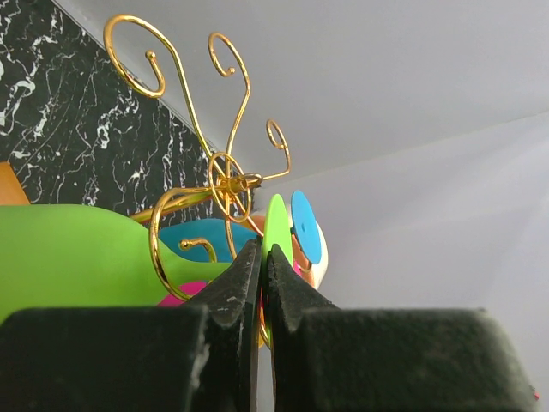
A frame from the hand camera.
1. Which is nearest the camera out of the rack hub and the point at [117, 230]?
the point at [117, 230]
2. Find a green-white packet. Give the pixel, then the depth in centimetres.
green-white packet not found
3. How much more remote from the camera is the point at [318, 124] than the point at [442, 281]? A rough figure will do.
13 centimeters
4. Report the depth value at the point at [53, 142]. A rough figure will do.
48 centimeters
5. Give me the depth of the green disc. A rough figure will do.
16 centimeters
